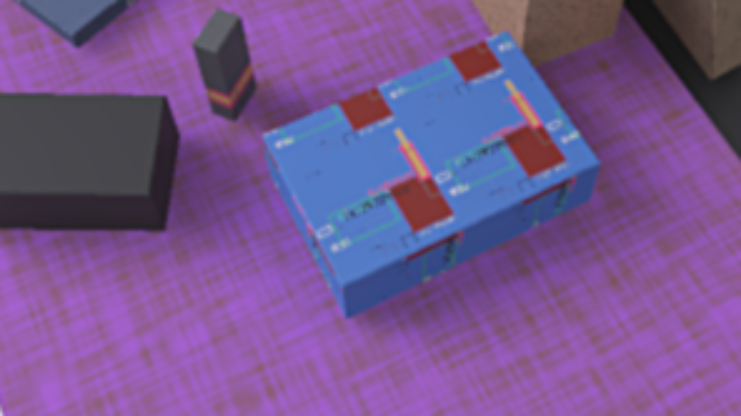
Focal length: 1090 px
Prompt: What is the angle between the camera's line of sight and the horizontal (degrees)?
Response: About 62 degrees.

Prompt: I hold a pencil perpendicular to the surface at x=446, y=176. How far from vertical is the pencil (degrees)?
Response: About 0 degrees.

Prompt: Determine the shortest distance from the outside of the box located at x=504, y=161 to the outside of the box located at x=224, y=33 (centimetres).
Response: About 3.1 centimeters.

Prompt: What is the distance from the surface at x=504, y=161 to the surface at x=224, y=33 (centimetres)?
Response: About 12.4 centimeters.

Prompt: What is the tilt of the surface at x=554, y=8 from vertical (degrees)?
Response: About 0 degrees.

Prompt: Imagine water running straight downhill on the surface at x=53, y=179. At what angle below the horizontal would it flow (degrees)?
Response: About 1 degree.

